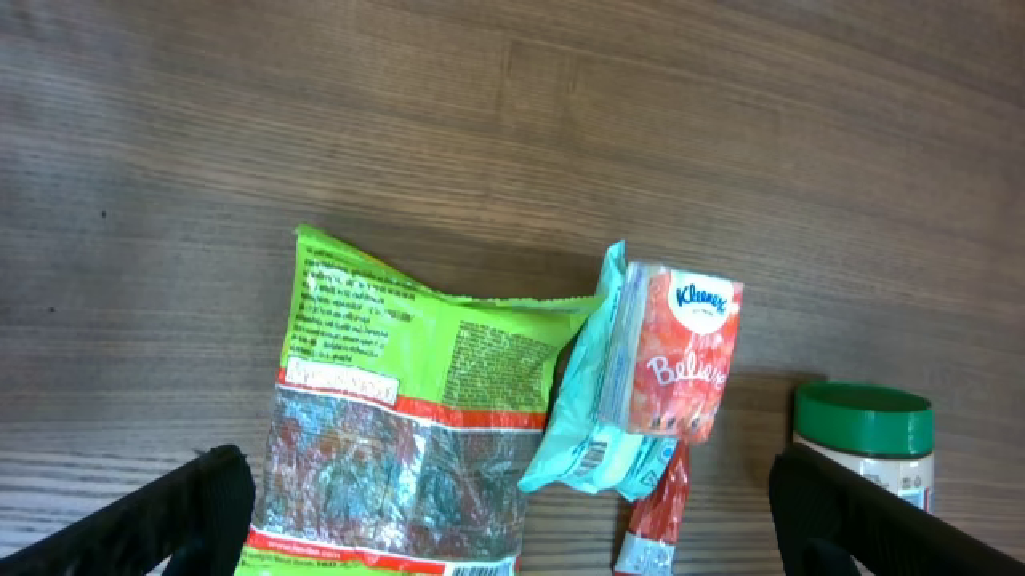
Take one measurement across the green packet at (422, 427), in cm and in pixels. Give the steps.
Real span ≈ 12.1 cm
Endpoints: (274, 400), (535, 448)
Span in pixels = √((535 − 274)² + (448 − 400)²) = 265 px
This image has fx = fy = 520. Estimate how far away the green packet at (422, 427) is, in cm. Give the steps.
Depth = focal length × real span ÷ span in pixels = 520 × 12.1 ÷ 265 = 23.7 cm
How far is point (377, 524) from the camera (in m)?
0.233
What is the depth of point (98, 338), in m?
0.221
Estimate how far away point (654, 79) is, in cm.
28.7
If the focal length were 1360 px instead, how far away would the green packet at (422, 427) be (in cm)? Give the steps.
Depth = focal length × real span ÷ span in pixels = 1360 × 12.1 ÷ 265 = 62.1 cm
